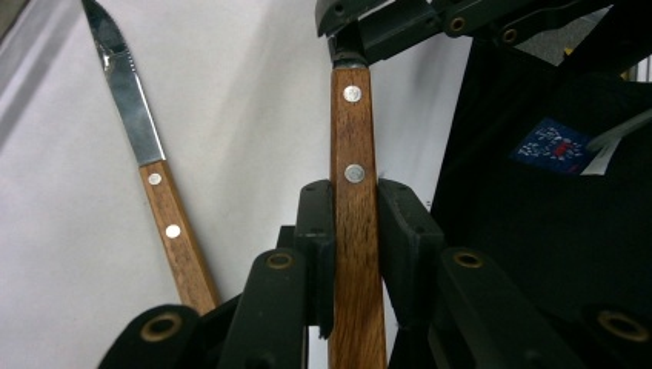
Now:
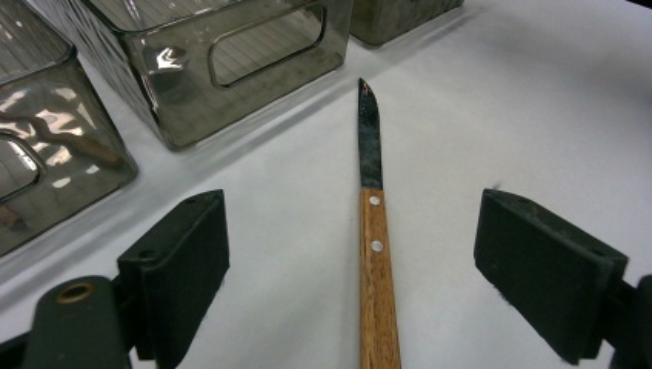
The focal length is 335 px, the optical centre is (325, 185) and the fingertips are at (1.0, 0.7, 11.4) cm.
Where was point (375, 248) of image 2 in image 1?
[172, 234]
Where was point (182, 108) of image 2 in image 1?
out of view
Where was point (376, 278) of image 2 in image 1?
[182, 265]
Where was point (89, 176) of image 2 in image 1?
out of view
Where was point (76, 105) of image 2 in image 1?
out of view
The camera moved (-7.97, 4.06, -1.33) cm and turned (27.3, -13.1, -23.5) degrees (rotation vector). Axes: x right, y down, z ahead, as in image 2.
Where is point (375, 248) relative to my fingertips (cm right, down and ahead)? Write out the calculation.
Same point in image 1: (172, 234)
Lens distortion: small
Corrected for the turn = (172, 234) rotated by (-27.3, 13.1, 23.5) degrees = (200, 346)
Disparity in x = 200 - 375 = -175 px
Pixels from centre = 200 - 325 = -125 px
Depth = (focal length * move right - pixels from centre * move ahead) / disparity = (335 * (-7.97) - (-125) * (-1.33)) / (-175) = (-2669.95 - 166.25) / (-175) = -2836.2 / (-175) = 16.2 cm
Right of the camera = (x - centre x) * depth / focal length = (375 - 325) * 16.2 / 335 = 2.4 cm
Down from the camera = (y - centre y) * depth / focal length = (248 - 185) * 16.2 / 335 = 3.0 cm
Offset = (right, down, depth) - fingertips = (2.4, 3.0, 16.2) - (1.0, 0.7, 11.4) = (1.4, 2.3, 4.8) cm
Would closing now pinch that exact spot? no
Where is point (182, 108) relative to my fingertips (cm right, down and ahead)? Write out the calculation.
Same point in image 1: out of view, so can't triangulate
Depth ≈ 17.8 cm
Right of the camera = (x - centre x) * depth / focal length = (182 - 325) * 17.8 / 335 = -7.6 cm
Down from the camera = (y - centre y) * depth / focal length = (108 - 185) * 17.8 / 335 = -4.1 cm
Offset = (right, down, depth) - fingertips = (-7.6, -4.1, 17.8) - (1.0, 0.7, 11.4) = (-8.6, -4.8, 6.4) cm
Would closing now pinch that exact spot? no
